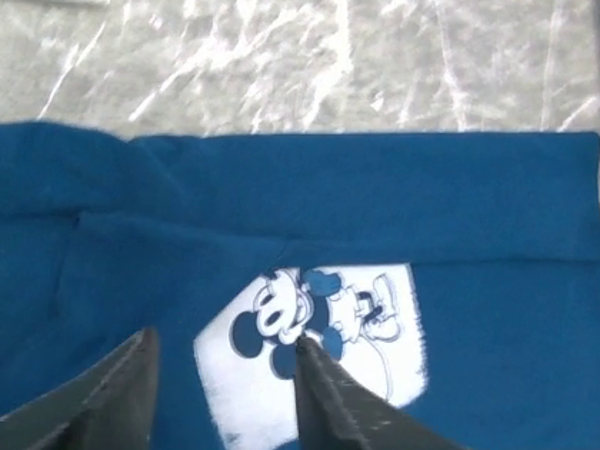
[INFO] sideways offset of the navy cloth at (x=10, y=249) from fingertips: Left 0.116 metres
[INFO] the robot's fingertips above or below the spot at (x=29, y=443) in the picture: Above
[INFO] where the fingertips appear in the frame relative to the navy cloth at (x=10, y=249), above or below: Below
